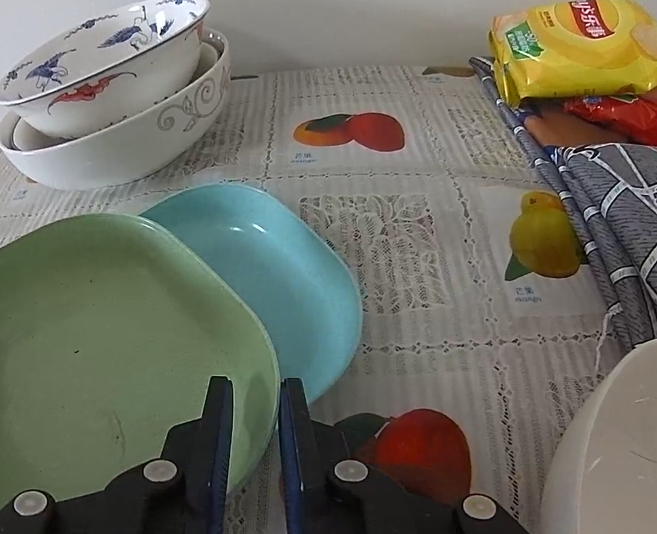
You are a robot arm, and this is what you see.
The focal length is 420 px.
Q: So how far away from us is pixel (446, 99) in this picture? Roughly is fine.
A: 34 centimetres
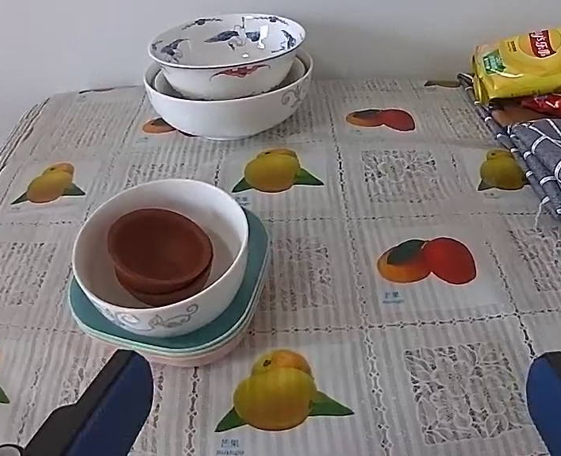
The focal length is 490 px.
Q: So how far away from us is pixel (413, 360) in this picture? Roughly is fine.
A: 33 centimetres
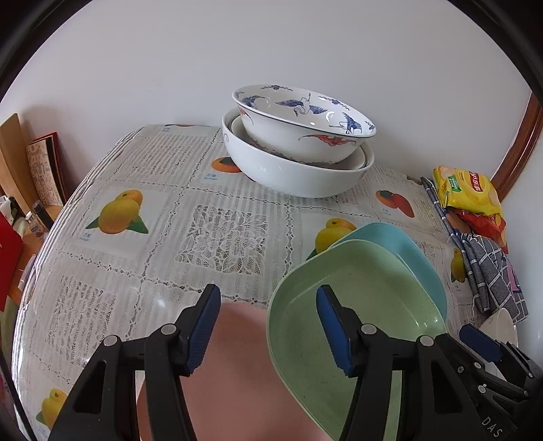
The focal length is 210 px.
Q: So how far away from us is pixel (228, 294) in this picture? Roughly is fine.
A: 16 centimetres
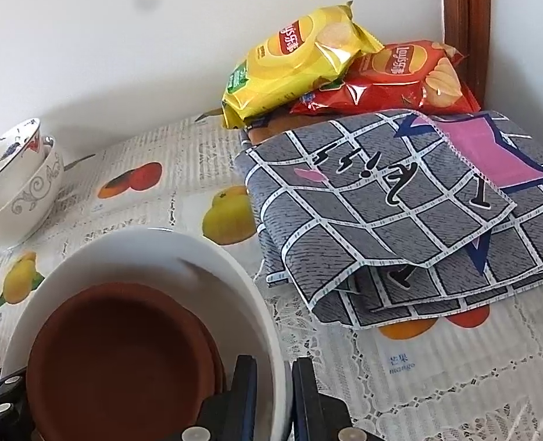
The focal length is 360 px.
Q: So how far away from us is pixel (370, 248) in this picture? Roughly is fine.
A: 20 centimetres
